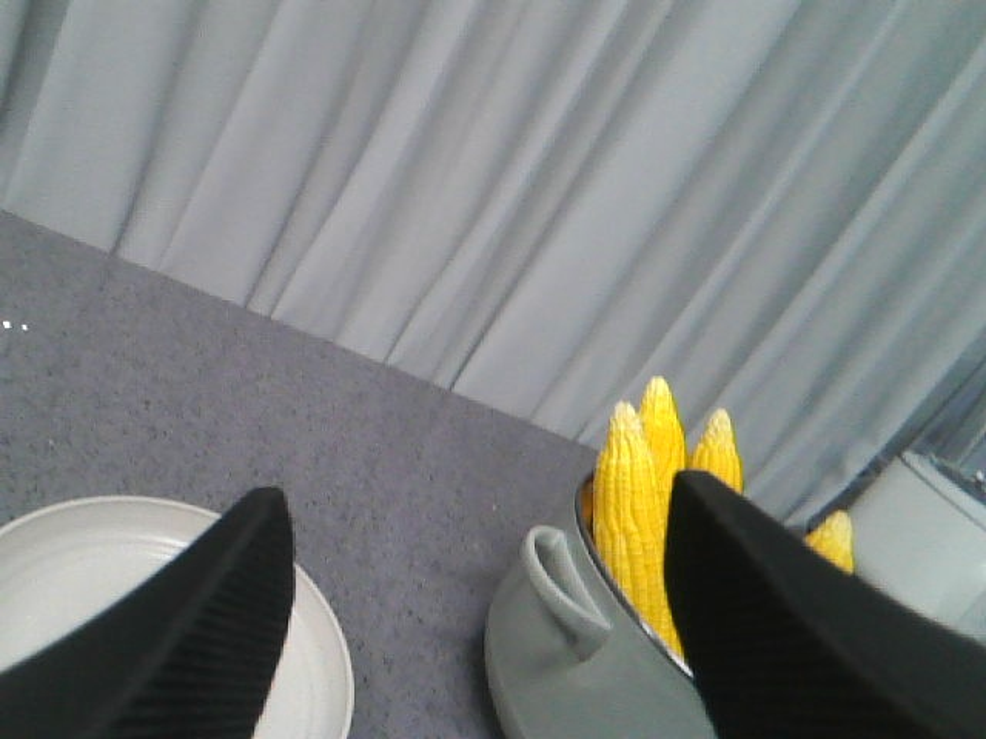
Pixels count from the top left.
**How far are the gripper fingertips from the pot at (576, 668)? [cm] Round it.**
33

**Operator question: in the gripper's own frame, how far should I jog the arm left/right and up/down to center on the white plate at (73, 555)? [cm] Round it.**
21 to the left, 18 down

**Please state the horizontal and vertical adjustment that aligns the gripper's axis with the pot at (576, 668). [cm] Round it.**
6 to the right, 25 down

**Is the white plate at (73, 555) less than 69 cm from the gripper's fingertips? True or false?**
True.

